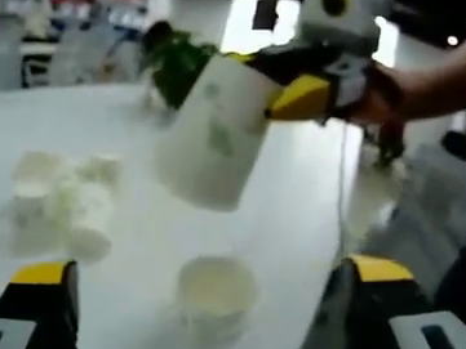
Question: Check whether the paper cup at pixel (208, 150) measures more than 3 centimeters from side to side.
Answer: Yep.

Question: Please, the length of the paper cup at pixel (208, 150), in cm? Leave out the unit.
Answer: 8.6

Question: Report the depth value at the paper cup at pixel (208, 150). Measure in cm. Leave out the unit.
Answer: 15.6

